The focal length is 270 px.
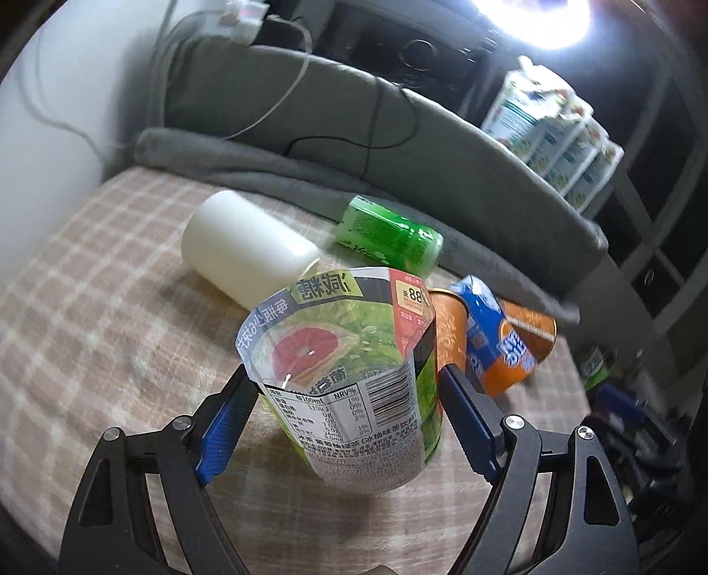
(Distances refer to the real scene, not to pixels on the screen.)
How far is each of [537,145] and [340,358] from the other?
0.543 meters

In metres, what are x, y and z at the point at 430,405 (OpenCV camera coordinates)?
(0.031, 0.042, 0.095)

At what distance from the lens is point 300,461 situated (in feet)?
0.484

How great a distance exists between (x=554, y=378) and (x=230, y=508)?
0.434 m

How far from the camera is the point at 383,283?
0.096 m

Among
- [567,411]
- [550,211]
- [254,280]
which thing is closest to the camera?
[254,280]

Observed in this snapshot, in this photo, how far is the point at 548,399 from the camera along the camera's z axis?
0.278 meters

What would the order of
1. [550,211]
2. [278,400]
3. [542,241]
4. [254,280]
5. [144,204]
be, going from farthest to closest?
[542,241] > [550,211] > [144,204] > [254,280] > [278,400]

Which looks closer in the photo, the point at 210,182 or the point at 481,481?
the point at 481,481

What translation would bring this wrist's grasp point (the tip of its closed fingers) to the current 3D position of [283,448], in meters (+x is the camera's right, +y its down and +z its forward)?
(-0.041, 0.062, 0.018)

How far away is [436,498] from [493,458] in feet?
0.469

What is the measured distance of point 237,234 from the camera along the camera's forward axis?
170mm

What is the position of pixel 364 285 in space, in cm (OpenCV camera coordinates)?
(0.5, -0.3, 9.5)

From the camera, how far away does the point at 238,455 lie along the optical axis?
13.3cm

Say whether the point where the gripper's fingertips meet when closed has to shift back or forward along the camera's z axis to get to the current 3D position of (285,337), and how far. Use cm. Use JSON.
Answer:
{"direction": "back", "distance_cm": 4.5}

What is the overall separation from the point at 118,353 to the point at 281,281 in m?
0.130

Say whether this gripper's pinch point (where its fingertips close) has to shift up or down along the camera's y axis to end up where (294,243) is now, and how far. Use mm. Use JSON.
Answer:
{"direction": "up", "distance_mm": 70}

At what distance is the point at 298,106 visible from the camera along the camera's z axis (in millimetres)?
280

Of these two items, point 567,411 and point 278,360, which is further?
point 567,411

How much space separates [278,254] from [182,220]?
15.5cm

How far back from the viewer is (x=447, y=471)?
0.172 metres

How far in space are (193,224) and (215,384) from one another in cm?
11.2

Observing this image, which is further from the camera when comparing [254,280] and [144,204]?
[144,204]

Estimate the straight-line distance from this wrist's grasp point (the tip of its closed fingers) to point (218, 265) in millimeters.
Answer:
114

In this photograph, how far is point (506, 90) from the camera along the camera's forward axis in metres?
0.328

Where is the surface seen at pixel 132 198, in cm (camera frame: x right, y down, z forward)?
(-25.5, -11.3, 23.0)

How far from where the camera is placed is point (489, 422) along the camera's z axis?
0.070 m
